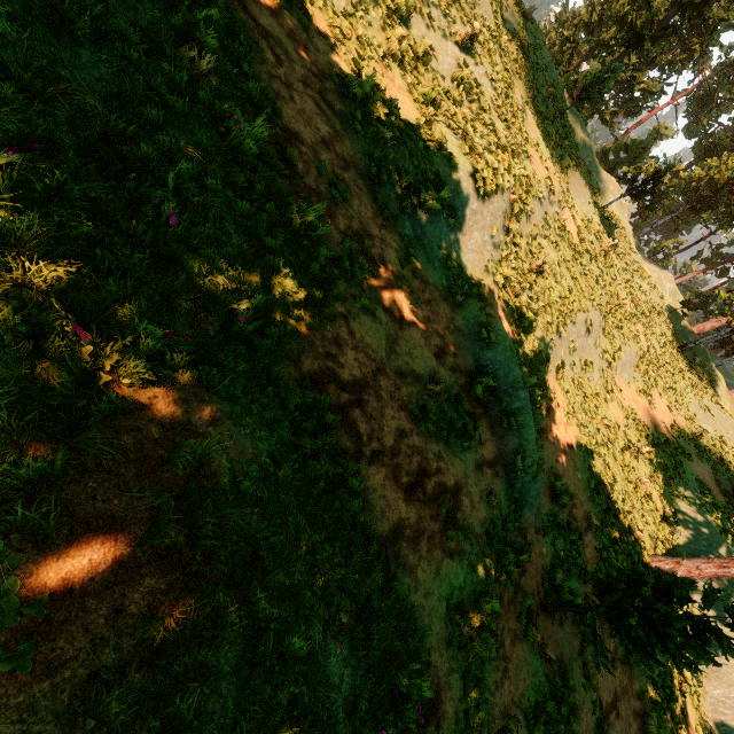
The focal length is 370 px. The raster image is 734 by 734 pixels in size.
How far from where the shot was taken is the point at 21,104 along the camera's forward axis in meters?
2.60

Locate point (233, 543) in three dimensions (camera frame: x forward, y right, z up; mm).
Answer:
(2887, -1051, -1385)

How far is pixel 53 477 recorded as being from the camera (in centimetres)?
215

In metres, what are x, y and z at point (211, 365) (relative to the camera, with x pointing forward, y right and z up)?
(3.32, -1.41, 0.02)

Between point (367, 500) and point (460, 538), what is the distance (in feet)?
7.99

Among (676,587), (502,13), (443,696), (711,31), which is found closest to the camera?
(443,696)

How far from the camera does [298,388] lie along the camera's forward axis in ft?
14.5

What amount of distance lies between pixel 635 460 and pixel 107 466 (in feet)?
61.1

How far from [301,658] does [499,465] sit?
6558 mm

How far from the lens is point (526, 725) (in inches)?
252

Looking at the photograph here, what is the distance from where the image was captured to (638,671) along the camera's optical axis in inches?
406

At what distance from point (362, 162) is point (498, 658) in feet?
31.8

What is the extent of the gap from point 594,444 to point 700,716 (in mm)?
8643

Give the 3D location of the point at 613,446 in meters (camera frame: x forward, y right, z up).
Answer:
(14.16, 9.49, -3.08)

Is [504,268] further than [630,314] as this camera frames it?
No

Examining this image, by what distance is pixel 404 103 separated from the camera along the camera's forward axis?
9.34m

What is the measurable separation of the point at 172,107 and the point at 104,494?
151 inches

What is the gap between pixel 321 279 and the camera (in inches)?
215

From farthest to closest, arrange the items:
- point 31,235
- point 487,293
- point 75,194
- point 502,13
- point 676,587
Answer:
point 502,13, point 487,293, point 676,587, point 75,194, point 31,235

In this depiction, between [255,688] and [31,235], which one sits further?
[255,688]

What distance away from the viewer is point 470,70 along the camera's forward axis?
36.5 feet

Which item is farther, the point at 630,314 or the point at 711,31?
the point at 711,31

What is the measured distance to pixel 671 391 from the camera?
23.7 meters
